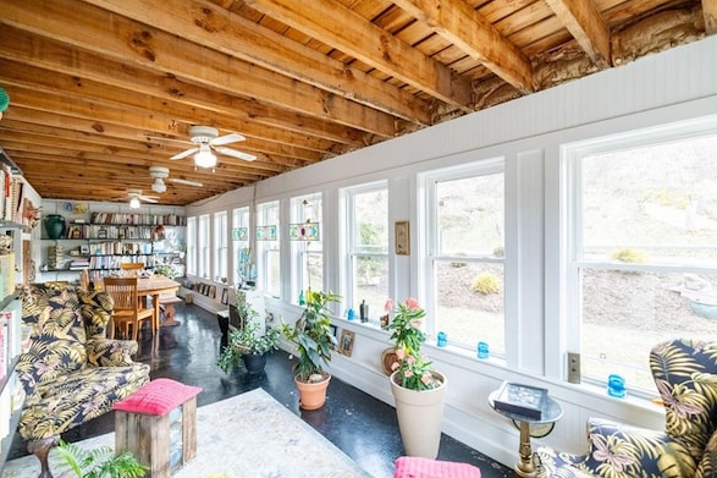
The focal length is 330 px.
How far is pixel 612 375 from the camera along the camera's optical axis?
181cm

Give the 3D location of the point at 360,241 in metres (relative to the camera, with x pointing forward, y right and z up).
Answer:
(3.60, 0.03, -0.03)

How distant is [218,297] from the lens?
6.59m

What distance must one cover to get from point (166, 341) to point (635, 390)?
210 inches

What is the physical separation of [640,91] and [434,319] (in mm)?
1981

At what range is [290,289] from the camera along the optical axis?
14.9 feet

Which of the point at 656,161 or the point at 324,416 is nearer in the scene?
the point at 656,161

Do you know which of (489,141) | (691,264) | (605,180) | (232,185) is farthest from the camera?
(232,185)

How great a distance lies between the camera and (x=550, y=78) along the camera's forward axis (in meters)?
2.07

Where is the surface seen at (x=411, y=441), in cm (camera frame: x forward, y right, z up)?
(215, 35, -134)

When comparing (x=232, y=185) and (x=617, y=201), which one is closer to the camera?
(x=617, y=201)

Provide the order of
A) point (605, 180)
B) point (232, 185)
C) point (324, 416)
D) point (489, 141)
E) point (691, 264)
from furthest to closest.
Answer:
point (232, 185) > point (324, 416) > point (489, 141) > point (605, 180) > point (691, 264)

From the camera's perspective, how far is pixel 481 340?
2494mm

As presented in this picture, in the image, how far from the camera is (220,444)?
2367mm

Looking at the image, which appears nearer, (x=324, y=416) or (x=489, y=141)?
(x=489, y=141)

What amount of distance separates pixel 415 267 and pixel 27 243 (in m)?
5.85

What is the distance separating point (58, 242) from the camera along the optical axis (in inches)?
274

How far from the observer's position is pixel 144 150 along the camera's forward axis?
366 centimetres

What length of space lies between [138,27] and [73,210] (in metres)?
7.31

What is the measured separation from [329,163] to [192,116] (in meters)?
1.51

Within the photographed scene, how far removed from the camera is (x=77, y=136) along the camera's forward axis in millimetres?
3055

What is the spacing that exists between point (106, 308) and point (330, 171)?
2.56 meters

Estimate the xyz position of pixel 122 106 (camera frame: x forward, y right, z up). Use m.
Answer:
(2.41, -1.69, 0.95)
